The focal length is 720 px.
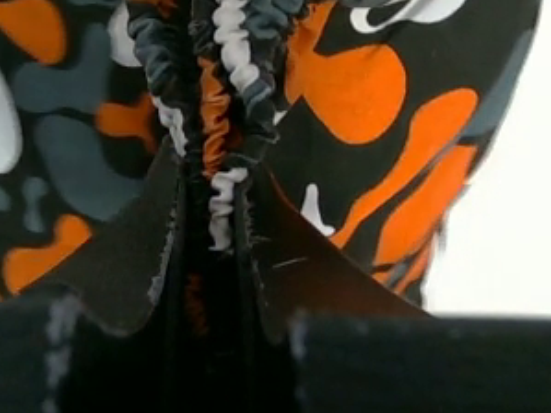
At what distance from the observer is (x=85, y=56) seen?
0.971 feet

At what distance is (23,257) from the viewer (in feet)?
0.96

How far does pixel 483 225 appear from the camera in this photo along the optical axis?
362 mm

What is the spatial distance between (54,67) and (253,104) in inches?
7.75

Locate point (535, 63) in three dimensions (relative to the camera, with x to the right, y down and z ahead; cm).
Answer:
(12.9, -7.2, 36.5)

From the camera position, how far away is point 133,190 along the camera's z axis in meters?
0.30

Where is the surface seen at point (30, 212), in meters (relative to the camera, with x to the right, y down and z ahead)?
(-0.099, 0.002, 0.291)

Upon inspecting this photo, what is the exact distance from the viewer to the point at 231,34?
12.1 cm

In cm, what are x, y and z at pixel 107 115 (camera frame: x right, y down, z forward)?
(-7.0, -3.9, 29.9)

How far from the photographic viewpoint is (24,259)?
29.2 centimetres

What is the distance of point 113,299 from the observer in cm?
9.1

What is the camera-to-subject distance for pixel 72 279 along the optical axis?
99 mm

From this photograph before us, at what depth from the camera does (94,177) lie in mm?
298
